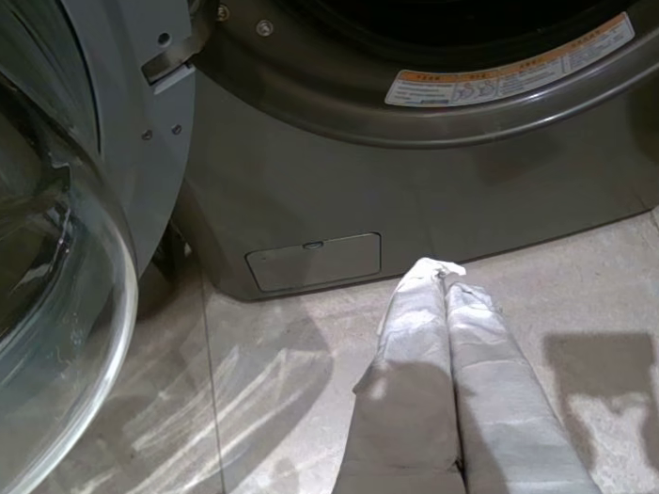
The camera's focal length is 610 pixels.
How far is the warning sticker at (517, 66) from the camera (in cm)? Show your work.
Real size: about 23.6 cm
Endpoints: (385, 101), (632, 37)
Apparent size = sqrt((632 - 385)^2 + (101 - 37)^2) = 255 px
Distance from the camera = focal length * real size / apparent size = 610 * 23.6 / 255 = 56.5 cm
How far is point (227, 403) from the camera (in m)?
0.79
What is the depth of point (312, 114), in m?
0.52
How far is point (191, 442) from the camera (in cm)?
76.6
